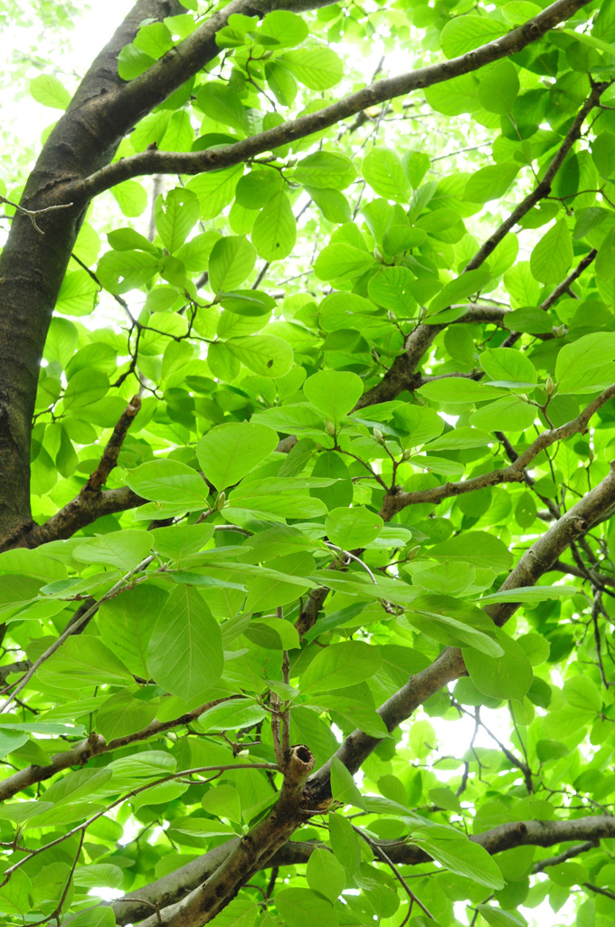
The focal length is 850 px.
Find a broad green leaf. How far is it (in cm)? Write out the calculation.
Location: (185, 645)
Endpoints: (184, 586), (186, 699)
Apparent span = √((186 - 184)² + (699 - 586)²) = 113 px
Actual span ≈ 11.2 cm
Distance from the camera = focal length × actual span / apparent span = 850 × 11.2 / 113 = 84.2 cm
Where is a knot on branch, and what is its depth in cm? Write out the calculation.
Location: (297, 770)
Endpoints: (290, 798), (303, 743)
Apparent span = √((303 - 290)² + (798 - 743)²) = 57 px
Actual span ≈ 6.4 cm
Distance from the camera = focal length × actual span / apparent span = 850 × 6.4 / 57 = 95.4 cm
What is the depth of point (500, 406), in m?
1.18
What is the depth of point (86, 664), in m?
0.98
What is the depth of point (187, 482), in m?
0.87
